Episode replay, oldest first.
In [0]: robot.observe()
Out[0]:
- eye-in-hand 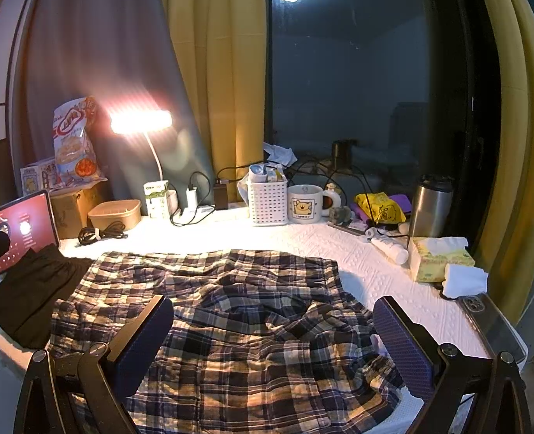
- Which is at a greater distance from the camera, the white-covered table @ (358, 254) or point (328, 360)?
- the white-covered table @ (358, 254)
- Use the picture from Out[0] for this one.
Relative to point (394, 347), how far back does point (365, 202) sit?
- approximately 0.518 m
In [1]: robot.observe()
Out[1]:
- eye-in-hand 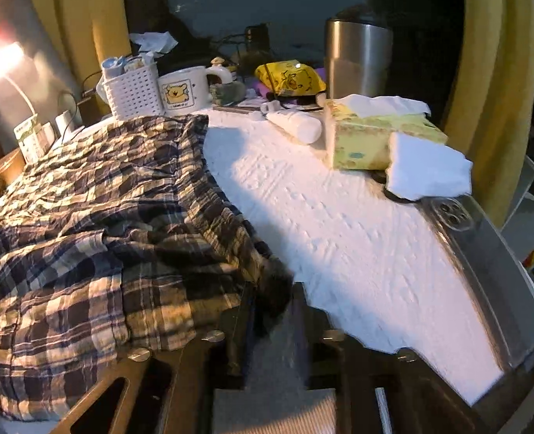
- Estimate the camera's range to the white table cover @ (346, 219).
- approximately 0.181 m
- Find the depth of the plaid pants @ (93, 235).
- approximately 0.136 m
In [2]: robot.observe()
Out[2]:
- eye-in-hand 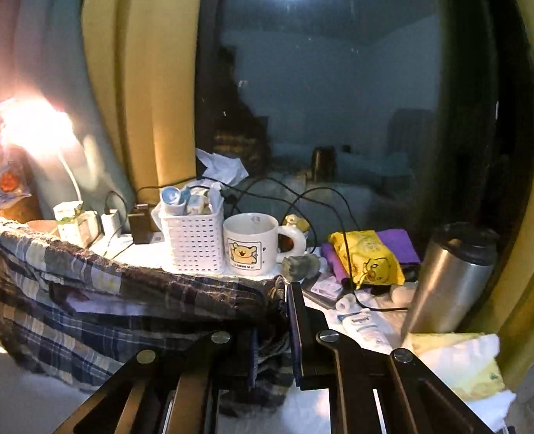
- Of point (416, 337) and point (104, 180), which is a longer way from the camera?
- point (104, 180)
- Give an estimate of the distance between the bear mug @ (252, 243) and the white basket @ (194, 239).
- approximately 0.095 m
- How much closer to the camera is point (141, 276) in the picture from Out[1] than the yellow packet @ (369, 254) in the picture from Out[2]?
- 0.220 m
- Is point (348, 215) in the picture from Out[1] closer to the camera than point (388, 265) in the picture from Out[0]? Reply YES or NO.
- YES
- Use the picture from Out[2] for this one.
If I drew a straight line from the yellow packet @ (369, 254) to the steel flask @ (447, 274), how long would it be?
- approximately 0.160 m
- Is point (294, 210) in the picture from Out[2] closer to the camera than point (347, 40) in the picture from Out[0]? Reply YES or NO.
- YES
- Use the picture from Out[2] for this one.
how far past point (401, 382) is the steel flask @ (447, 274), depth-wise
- approximately 0.146 m
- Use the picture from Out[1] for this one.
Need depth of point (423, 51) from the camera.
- approximately 0.439 m
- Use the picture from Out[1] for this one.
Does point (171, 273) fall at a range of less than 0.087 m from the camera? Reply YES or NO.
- NO
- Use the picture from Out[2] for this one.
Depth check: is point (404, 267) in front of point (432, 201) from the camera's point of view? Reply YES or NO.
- YES
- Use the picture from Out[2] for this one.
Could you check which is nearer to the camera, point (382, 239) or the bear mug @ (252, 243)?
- the bear mug @ (252, 243)
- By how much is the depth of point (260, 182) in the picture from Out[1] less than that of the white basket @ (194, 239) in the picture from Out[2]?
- 0.152 m
